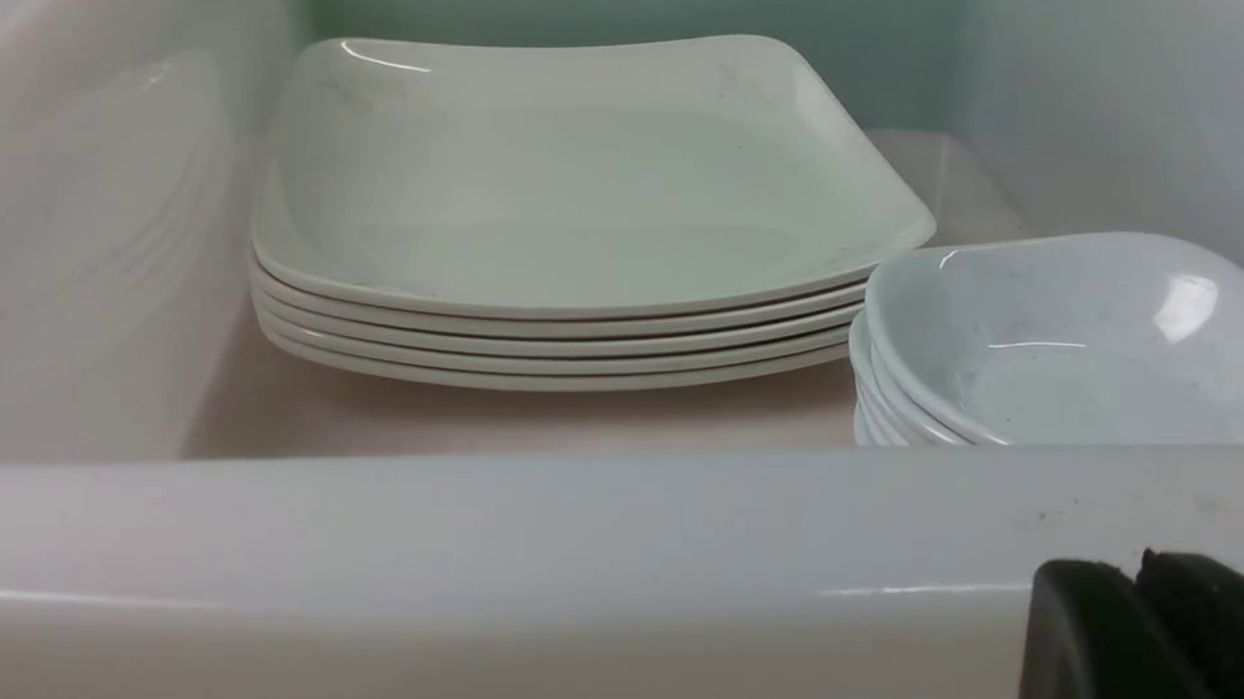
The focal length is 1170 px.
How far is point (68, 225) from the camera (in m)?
0.287
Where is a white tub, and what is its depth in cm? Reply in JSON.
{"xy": [1107, 59], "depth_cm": 44.8}
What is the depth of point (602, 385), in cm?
34.5
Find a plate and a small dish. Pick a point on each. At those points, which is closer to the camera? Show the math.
Plate: at (638, 178), depth ~ 46.5 cm
Small dish: at (1102, 339), depth ~ 34.2 cm
Depths: 34.2 < 46.5
Answer: small dish
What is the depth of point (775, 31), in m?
0.563
